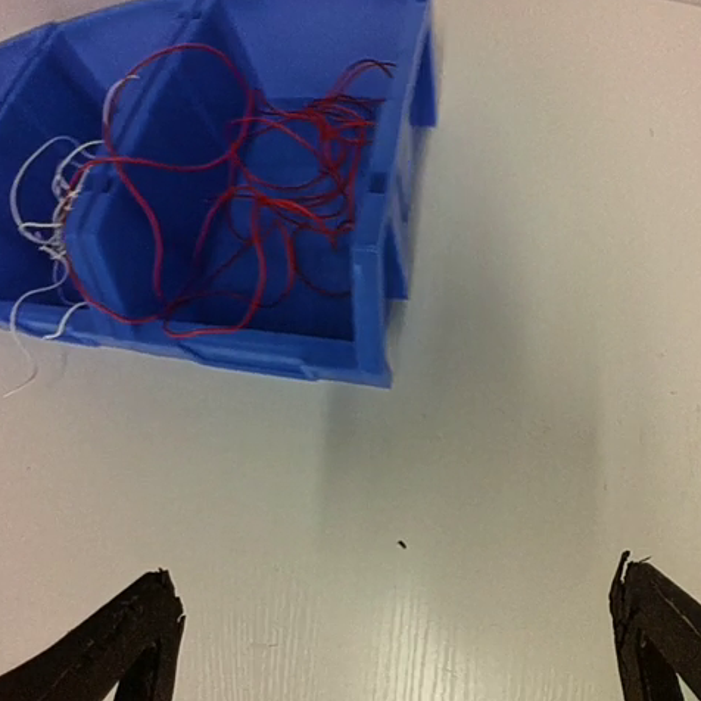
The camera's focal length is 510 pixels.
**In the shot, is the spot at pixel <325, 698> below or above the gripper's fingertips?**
below

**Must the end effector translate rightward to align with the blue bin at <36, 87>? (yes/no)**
no

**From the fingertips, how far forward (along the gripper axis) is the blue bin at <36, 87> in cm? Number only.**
28.8

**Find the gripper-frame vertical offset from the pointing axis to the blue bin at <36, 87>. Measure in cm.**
up: 14.3

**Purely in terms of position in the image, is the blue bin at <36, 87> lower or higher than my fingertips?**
higher

